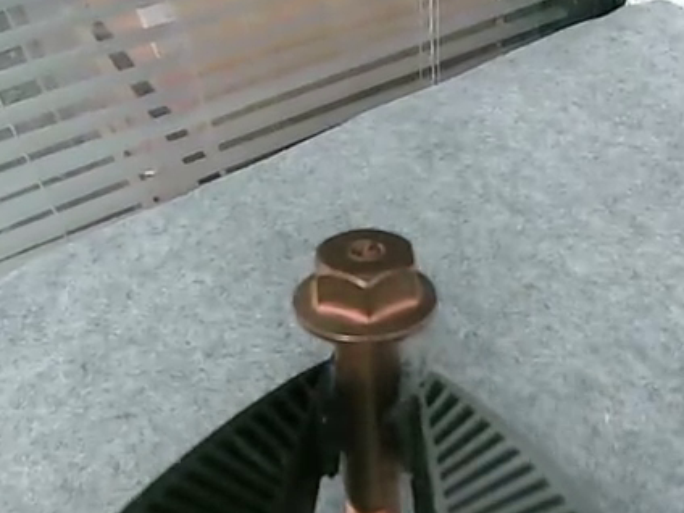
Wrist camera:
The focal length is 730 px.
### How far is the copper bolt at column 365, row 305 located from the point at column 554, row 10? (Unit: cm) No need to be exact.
58 centimetres

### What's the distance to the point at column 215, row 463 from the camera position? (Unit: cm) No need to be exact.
10 centimetres

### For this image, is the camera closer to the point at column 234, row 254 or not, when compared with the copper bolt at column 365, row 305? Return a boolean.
false

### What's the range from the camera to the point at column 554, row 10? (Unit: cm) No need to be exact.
62 centimetres

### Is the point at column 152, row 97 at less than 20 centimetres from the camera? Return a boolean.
false

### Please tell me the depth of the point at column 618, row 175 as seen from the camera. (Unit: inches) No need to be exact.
18 inches

